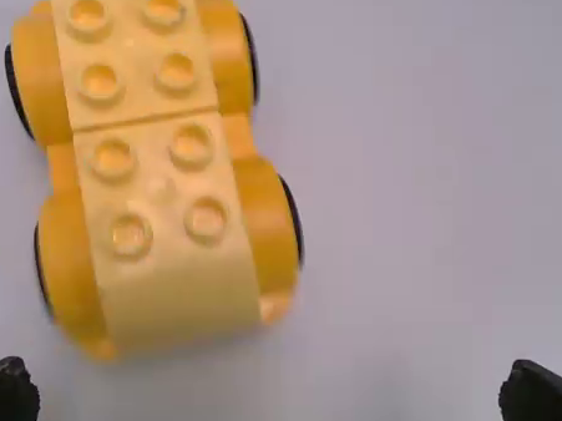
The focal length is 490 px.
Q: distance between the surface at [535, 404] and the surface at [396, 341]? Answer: approx. 56 millimeters
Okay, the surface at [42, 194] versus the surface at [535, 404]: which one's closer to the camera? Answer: the surface at [535, 404]
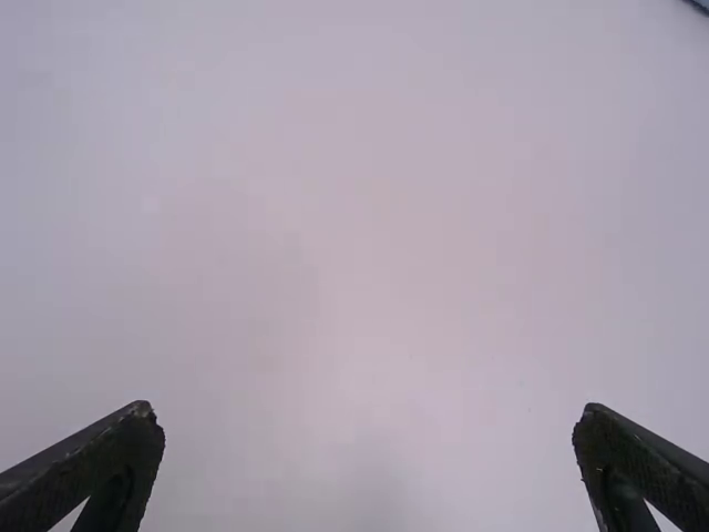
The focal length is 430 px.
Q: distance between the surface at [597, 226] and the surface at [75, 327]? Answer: approx. 260 millimeters
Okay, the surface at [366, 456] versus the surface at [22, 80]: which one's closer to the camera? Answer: the surface at [366, 456]
